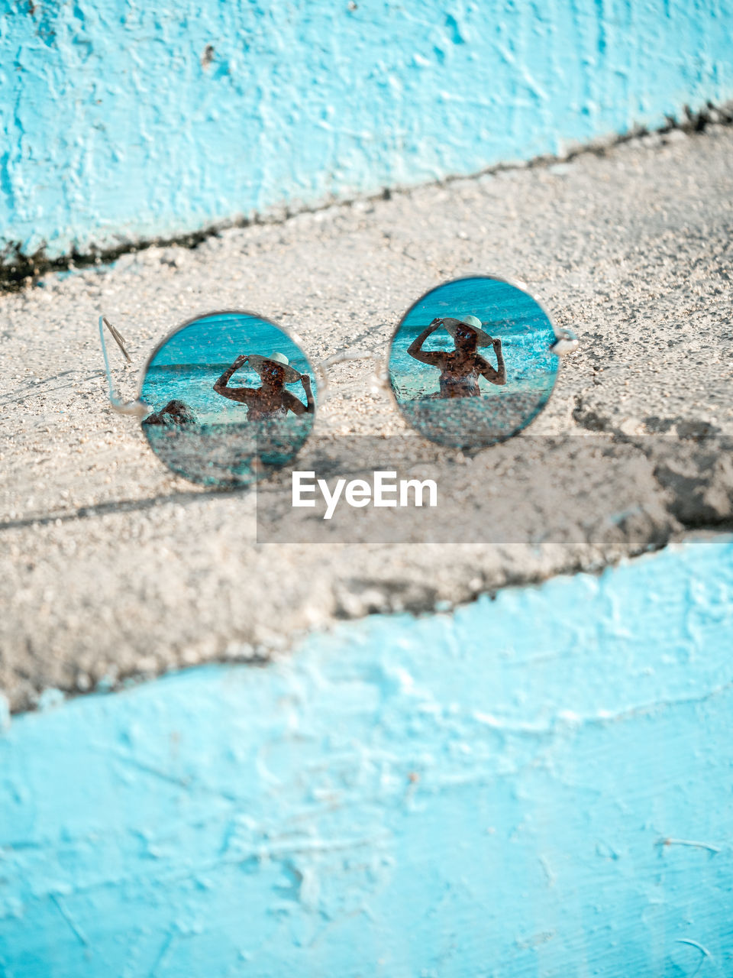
How wide is the sunglasses lens near 227,400 where the fingers would close on it? 51 mm
From end to end, how long is the round sunglasses near 275,385? 136 mm
What length does the sunglasses frame near 318,369 have? 140 mm
